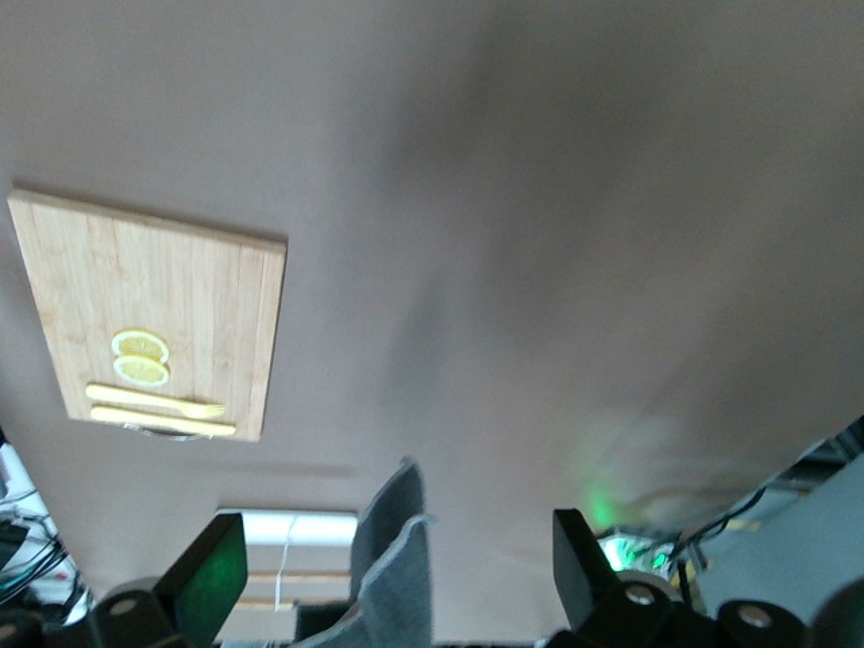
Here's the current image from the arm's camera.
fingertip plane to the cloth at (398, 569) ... 160 mm
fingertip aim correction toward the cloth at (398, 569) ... left: 11 mm; down: 117 mm
